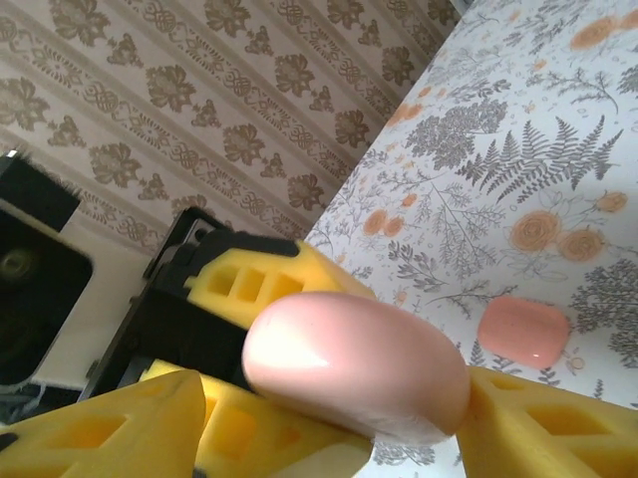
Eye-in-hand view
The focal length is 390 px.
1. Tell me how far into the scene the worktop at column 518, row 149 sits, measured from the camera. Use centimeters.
38.9 cm
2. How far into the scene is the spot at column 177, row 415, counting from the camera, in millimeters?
79 mm
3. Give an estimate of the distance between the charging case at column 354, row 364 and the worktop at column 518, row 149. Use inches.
15.5 in
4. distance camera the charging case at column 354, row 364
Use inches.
2.6 in
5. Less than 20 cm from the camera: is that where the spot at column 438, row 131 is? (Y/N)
N
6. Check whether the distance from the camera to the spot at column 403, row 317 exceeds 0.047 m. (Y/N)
Y
